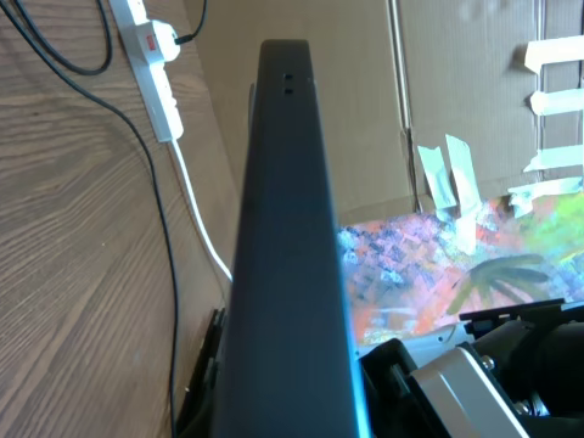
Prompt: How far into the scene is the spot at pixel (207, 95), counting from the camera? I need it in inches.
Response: The spot at pixel (207, 95) sits about 35in away.

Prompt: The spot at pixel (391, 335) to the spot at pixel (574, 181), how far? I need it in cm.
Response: I'd say 64cm.

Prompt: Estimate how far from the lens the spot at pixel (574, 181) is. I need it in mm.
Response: It's 1012mm away.

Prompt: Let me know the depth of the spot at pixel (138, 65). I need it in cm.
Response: Roughly 51cm.

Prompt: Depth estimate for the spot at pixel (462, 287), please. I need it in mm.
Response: Somewhere near 1132mm.

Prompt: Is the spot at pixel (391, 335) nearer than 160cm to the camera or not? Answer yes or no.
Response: Yes.

